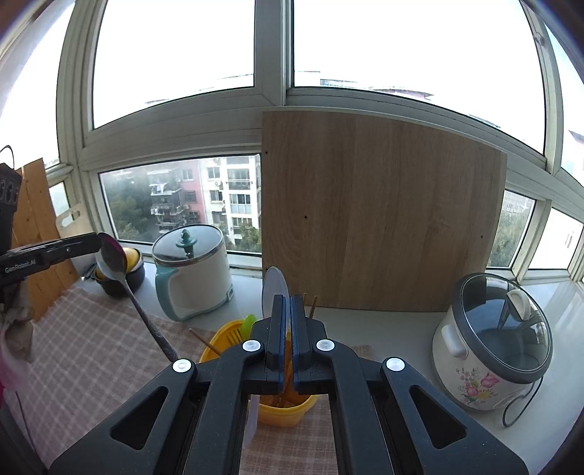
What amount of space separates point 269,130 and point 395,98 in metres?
0.29

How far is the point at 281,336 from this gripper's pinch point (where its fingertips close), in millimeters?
43

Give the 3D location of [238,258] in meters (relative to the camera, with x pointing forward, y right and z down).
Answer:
(0.630, -0.140, 0.044)

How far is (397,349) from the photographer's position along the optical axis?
380mm

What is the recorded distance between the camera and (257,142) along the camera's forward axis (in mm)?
418

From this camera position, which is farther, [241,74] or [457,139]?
[241,74]

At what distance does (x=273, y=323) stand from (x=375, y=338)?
40.1 cm

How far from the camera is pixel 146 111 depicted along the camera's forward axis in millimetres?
412

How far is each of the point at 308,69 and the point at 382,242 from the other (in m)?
0.41

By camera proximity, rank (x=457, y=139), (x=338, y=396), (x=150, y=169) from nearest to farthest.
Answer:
(x=338, y=396), (x=457, y=139), (x=150, y=169)

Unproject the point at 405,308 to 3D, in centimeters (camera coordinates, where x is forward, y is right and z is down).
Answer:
(46.3, 27.7, 15.5)

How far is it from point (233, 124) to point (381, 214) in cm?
34.4

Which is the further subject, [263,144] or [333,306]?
[333,306]

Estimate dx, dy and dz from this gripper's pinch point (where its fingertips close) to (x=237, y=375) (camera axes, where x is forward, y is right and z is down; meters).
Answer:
(-0.067, -0.017, 0.006)

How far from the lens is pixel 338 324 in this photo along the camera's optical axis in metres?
0.45

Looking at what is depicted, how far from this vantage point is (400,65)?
13.50 inches

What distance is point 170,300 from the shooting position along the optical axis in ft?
1.24

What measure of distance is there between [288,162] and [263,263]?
0.711ft

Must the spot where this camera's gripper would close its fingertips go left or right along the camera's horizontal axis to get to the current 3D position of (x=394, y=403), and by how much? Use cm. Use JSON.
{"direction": "right", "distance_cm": 3.1}

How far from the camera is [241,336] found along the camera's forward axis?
28.8cm

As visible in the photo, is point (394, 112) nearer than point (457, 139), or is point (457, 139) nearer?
point (457, 139)

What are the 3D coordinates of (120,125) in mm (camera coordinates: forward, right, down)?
(431, -465, -328)

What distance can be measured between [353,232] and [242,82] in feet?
1.30

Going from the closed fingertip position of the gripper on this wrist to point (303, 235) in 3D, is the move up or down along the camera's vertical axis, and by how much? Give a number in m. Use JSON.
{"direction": "up", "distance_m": 0.051}

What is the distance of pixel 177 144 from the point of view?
1.444 feet

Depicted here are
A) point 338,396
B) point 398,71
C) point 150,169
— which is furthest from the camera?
point 150,169

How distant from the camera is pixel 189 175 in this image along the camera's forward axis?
0.55 metres
